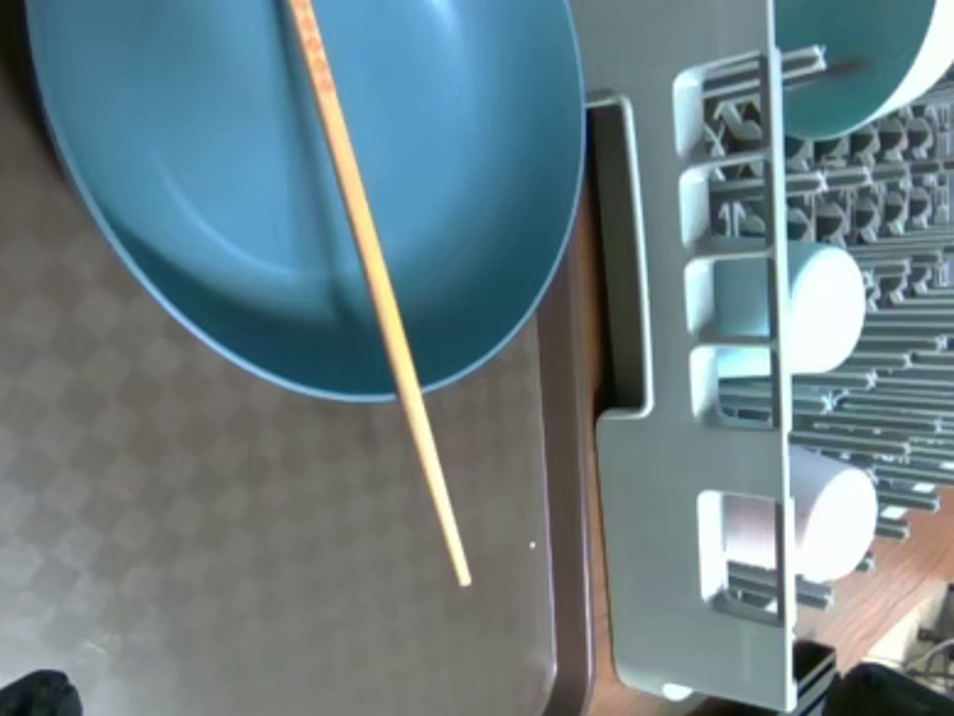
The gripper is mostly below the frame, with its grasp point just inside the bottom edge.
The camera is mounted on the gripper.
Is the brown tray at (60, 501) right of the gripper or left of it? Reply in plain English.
The brown tray at (60, 501) is positioned to the gripper's left.

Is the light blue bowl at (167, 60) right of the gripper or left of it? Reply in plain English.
The light blue bowl at (167, 60) is positioned to the gripper's left.

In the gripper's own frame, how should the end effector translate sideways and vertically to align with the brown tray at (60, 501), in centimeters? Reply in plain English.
In gripper coordinates, pointing the fingers straight at the brown tray at (60, 501) calls for a shift of 12cm left and 5cm down.

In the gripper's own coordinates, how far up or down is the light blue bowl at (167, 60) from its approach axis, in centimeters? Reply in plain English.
For the arm to point straight at the light blue bowl at (167, 60), its up/down shift in the gripper frame is 7cm up.

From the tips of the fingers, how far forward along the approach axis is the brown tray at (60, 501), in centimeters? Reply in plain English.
To be level with the brown tray at (60, 501), the gripper must still advance 14cm.

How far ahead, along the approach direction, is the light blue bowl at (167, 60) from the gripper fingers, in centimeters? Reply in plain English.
The light blue bowl at (167, 60) lies ahead of the gripper tips, along the gripper axis, by 21cm.

